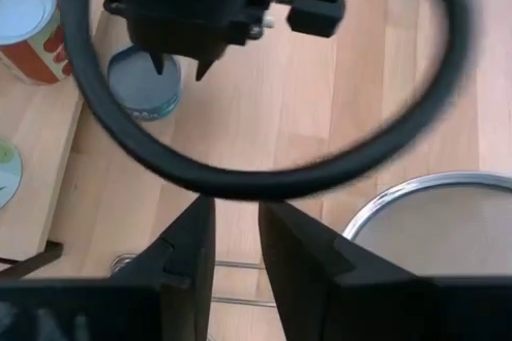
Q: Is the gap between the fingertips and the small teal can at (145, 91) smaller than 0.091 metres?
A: No
